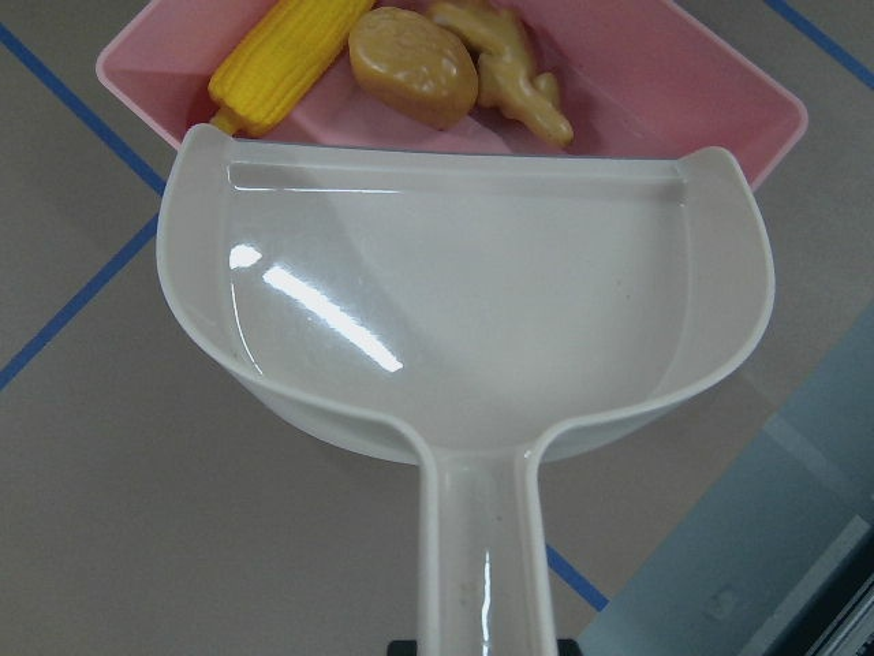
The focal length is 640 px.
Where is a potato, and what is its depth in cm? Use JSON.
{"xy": [411, 66], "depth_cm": 39.8}
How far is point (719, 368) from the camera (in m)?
0.185
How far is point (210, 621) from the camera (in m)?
0.416
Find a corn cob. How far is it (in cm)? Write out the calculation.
Pixel: (291, 59)
Edges: (255, 28), (316, 81)
Apparent size = √((316 − 255)² + (81 − 28)²) = 81 px
True size ≈ 5.1 cm
Distance from the camera = focal length × true size / apparent size = 640 × 5.1 / 81 = 40.3 cm
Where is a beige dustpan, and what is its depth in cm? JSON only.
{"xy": [464, 313], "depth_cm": 23.8}
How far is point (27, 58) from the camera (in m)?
0.463
